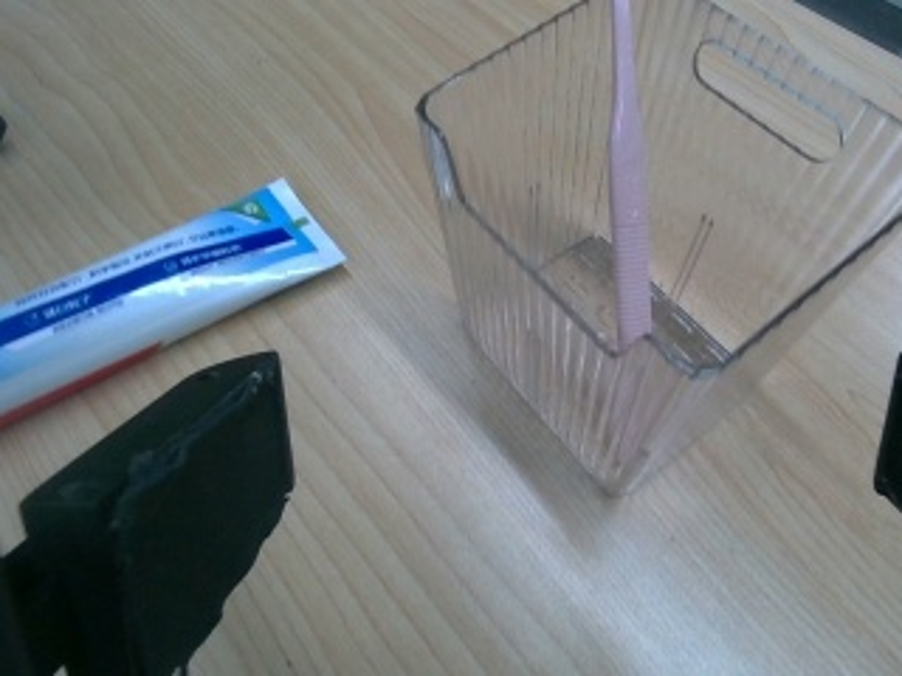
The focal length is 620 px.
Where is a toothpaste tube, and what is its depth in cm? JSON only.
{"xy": [21, 356], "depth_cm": 21.1}
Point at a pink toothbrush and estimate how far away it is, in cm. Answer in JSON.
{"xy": [627, 145], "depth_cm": 19.3}
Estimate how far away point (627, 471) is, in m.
0.192
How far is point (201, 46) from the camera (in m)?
0.348
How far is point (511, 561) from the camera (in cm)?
20.6
